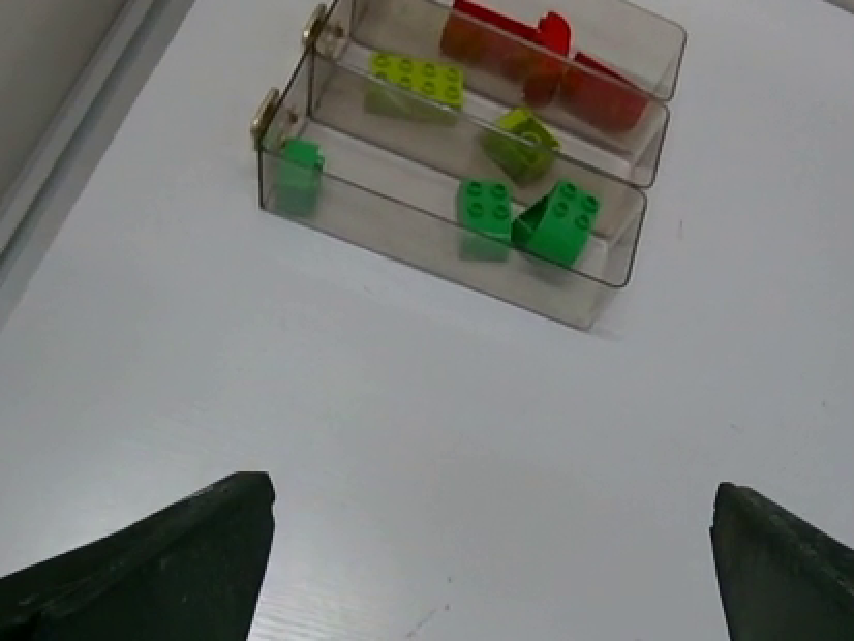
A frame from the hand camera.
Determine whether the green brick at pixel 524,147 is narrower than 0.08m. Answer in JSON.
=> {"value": true}
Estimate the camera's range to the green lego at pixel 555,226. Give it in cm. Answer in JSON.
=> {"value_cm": 50.5}
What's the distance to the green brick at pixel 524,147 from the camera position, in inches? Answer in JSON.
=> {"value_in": 21.0}
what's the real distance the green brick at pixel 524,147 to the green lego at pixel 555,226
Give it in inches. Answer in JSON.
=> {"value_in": 2.6}
